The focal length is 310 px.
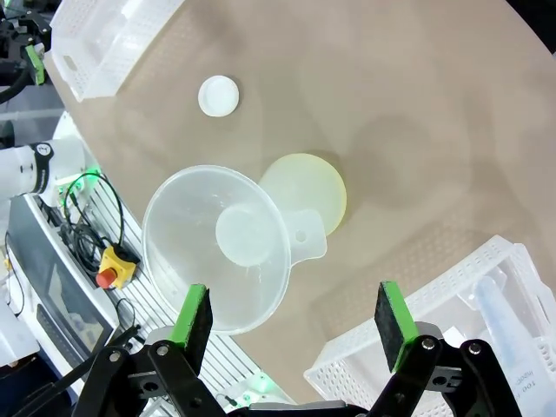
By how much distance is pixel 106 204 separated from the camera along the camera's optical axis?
689 millimetres

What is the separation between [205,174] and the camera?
0.175m

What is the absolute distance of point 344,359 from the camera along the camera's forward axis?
40.8 centimetres

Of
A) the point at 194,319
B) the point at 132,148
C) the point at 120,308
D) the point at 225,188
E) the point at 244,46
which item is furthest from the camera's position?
the point at 120,308

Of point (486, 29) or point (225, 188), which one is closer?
point (225, 188)

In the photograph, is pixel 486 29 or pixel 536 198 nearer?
pixel 486 29

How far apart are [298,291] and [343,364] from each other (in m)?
0.127

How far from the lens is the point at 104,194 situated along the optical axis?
26.85 inches

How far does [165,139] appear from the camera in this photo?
42.4 cm

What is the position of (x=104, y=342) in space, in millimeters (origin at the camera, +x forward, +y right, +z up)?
(737, -493, -361)

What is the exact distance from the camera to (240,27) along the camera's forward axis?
0.350 m

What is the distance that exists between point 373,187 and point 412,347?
27.2 centimetres

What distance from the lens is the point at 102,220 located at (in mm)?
709

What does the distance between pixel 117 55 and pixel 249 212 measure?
33.7 centimetres

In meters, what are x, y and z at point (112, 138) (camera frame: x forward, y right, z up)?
(0.460, -0.277, 0.124)

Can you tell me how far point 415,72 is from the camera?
299 mm

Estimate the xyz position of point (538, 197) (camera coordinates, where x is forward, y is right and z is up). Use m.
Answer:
(0.279, 0.300, 0.019)

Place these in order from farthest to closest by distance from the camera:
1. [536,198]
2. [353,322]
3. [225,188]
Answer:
[353,322], [536,198], [225,188]

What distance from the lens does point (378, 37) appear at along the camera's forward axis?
302 millimetres

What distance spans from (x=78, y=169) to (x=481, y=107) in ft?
2.642

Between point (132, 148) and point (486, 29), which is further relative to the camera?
point (132, 148)

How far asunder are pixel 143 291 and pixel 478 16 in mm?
832

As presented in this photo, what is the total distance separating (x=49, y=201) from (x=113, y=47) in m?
0.512
